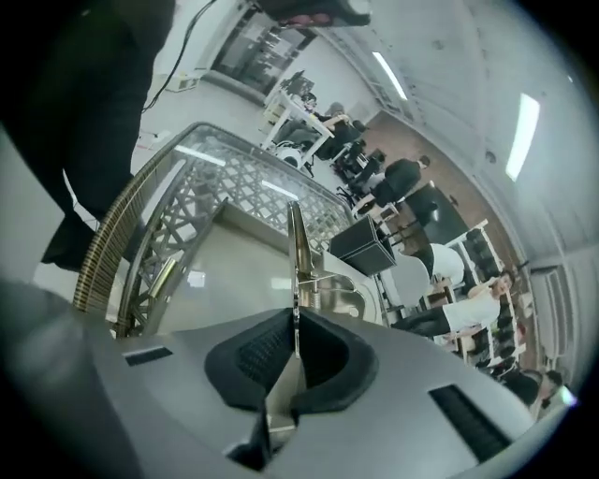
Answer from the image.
Quick one: depth of the black container near (366, 246)? A rough figure will do. Tell me briefly.
Answer: Looks like 24 centimetres.
Which is the more faraway one, the surface at (339, 175) or the surface at (412, 224)? Answer in a sentence.
Answer: The surface at (339, 175) is the more distant one.
What's the difference between how far the surface at (371, 190) is and how far the surface at (195, 222) is from the camera? A rough figure will do. Answer in a sentence.
Answer: The gap is 209 centimetres.
